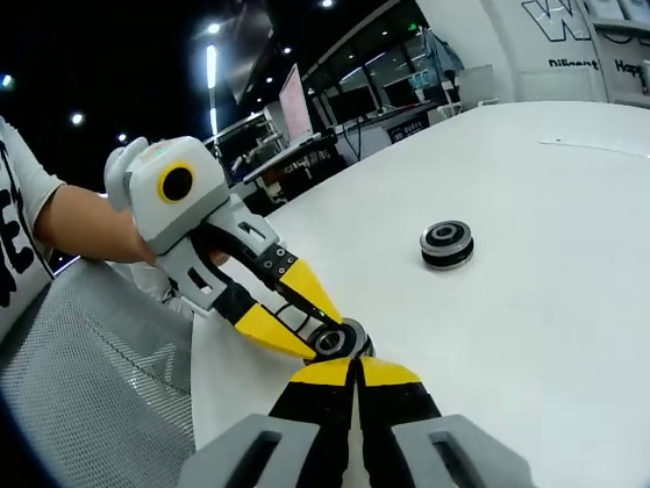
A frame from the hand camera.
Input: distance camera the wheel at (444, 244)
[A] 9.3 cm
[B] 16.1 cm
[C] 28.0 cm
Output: [B] 16.1 cm
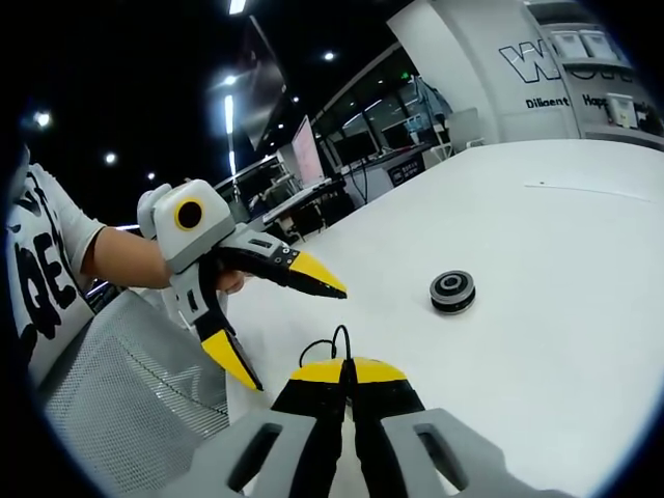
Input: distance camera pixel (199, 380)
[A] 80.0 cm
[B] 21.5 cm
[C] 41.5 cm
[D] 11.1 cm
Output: [B] 21.5 cm
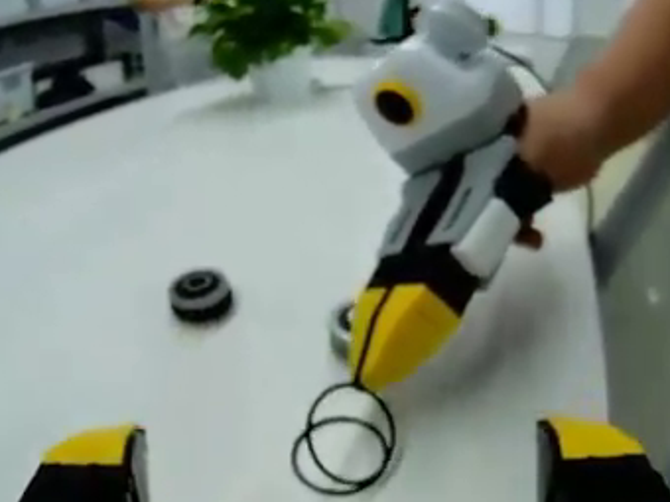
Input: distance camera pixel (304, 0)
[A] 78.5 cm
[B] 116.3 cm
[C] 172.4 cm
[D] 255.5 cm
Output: [A] 78.5 cm
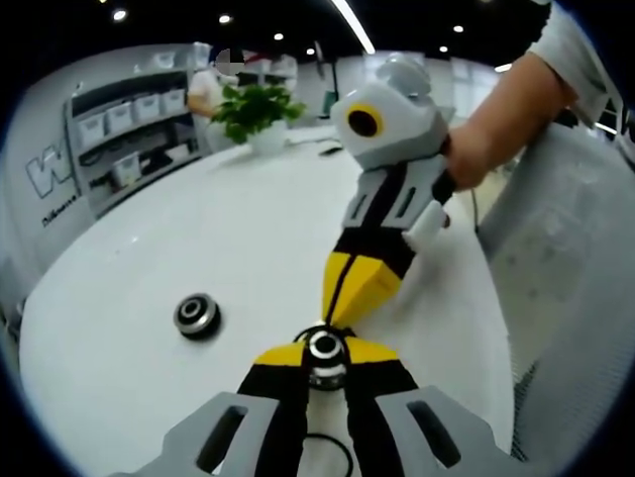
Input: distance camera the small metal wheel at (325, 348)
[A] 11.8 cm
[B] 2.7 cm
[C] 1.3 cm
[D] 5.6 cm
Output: [A] 11.8 cm
